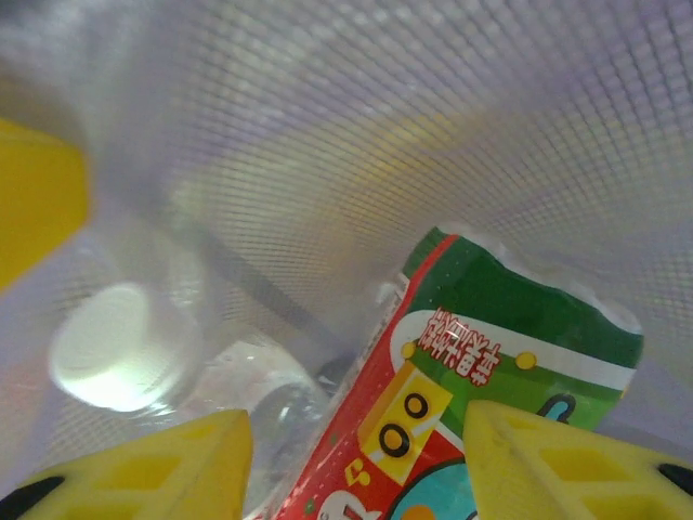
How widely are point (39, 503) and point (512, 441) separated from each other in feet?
0.23

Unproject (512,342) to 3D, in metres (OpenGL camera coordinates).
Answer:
(0.035, -0.018, -0.091)

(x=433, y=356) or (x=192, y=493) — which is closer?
(x=192, y=493)

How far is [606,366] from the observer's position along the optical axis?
0.296 ft

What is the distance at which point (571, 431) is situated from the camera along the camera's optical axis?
0.07m

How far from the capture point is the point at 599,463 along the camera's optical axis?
0.222 ft

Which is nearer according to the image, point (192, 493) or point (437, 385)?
point (192, 493)

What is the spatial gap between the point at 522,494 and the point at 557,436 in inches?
0.56

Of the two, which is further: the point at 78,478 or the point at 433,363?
the point at 433,363

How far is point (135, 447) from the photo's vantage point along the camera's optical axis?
2.86 inches

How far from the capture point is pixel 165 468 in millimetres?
70

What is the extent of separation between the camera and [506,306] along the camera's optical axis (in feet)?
0.30

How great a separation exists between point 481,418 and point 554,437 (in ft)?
0.05

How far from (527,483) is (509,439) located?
0.01 meters

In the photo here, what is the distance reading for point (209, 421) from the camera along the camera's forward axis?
8.3 centimetres

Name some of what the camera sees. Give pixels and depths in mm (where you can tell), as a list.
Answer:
- white-capped clear bottle [114, 347]
- red-and-green labelled bottle [487, 368]: 93 mm

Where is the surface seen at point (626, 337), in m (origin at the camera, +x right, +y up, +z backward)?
(0.061, -0.017, -0.092)

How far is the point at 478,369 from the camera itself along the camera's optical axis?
0.09m
